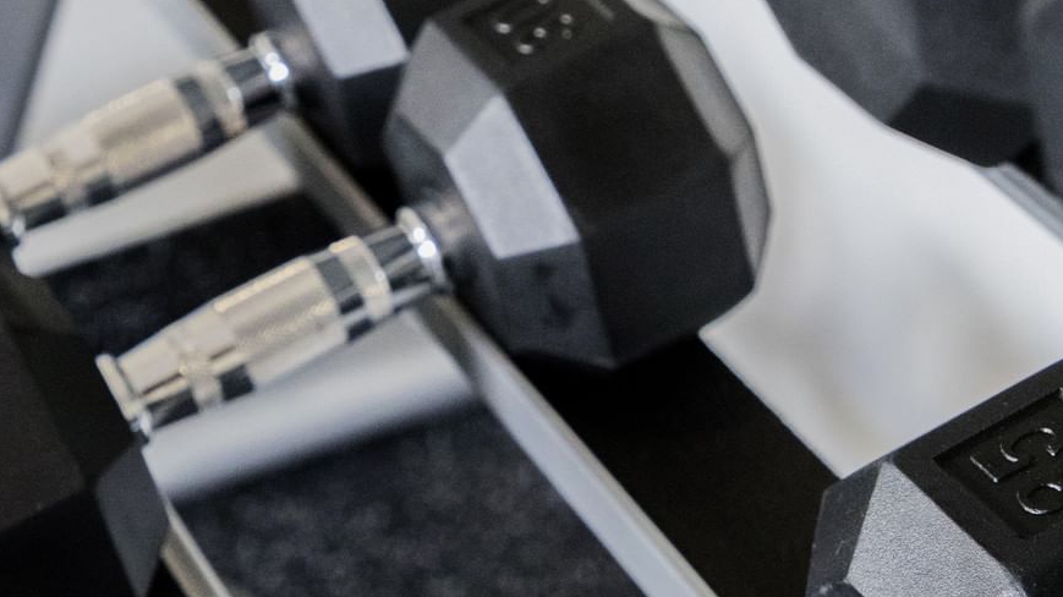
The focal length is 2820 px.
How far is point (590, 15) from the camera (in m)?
1.008
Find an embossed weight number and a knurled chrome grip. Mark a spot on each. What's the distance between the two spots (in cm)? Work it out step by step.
Embossed weight number: at (1042, 470), depth ≈ 84.2 cm
Knurled chrome grip: at (261, 330), depth ≈ 99.1 cm
Offset in the image plane ≈ 24.9 cm
Depth offset = 99.1 − 84.2 = 14.9 cm
Total distance = √(offset in the image plane² + depth offset²) = √(24.9² + 14.9²) = 29.0 cm
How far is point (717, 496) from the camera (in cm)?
97.6
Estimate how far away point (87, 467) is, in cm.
92.9
